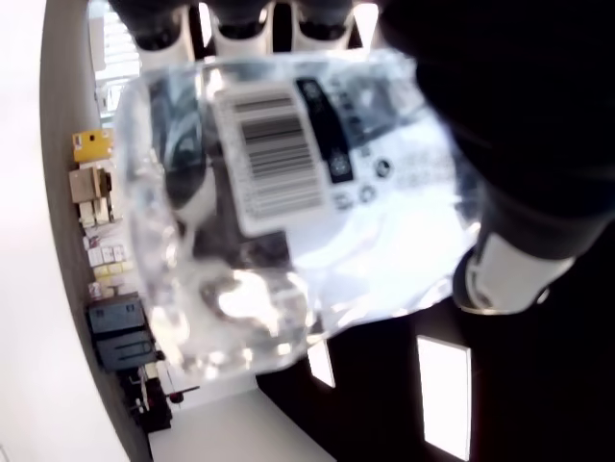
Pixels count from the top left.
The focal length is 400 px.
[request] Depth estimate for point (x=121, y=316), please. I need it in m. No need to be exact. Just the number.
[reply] 3.57
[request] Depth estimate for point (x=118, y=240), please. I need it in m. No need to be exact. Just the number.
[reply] 4.53
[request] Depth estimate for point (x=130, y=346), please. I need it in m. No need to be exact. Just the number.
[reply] 3.60
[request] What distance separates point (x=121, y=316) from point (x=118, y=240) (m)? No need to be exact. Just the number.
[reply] 1.31
